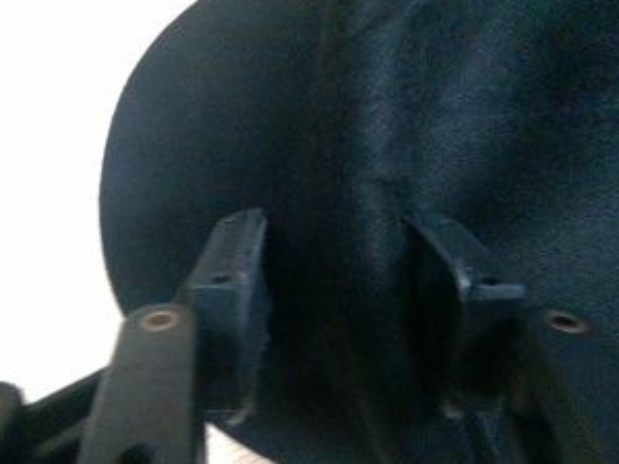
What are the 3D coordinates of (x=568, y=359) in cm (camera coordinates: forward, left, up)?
(6.4, -3.6, -1.8)

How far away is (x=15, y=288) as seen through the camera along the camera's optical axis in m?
0.137

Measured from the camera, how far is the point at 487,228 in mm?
154

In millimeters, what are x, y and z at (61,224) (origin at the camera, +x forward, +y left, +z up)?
(139, 79, 2)

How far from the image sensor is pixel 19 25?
0.460 feet

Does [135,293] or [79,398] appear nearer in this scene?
[79,398]

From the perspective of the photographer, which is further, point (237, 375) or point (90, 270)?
point (90, 270)

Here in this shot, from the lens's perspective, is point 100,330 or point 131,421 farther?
point 100,330

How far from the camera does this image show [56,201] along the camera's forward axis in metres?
0.140

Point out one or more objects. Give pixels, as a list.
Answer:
- cloth (526, 110)

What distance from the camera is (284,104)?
0.454ft

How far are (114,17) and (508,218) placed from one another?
0.485ft

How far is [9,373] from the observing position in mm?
135

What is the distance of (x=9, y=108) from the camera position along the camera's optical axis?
0.139 metres

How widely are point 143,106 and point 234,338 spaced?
3.33 inches

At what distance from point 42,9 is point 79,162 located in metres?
0.051

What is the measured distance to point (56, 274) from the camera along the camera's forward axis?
0.454ft

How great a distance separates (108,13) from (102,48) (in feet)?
0.039
